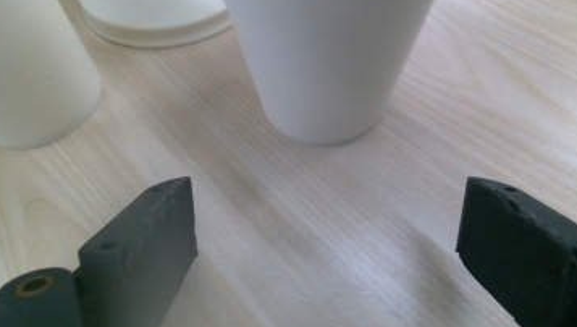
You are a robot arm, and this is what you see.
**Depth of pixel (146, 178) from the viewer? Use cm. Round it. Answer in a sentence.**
In this image, the depth of pixel (146, 178) is roughly 14 cm.

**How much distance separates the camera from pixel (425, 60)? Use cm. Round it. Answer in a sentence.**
The image puts pixel (425, 60) at a depth of 16 cm.

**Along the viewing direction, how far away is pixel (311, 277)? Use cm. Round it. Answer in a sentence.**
Seen from the camera, pixel (311, 277) lies at a depth of 12 cm.

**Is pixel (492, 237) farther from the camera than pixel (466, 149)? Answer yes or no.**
no

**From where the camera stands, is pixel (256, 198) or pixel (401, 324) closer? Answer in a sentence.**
Comparing pixel (256, 198) with pixel (401, 324), the nearer to the camera is pixel (401, 324).

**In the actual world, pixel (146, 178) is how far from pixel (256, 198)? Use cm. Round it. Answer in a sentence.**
The distance from pixel (146, 178) to pixel (256, 198) is 5 cm.

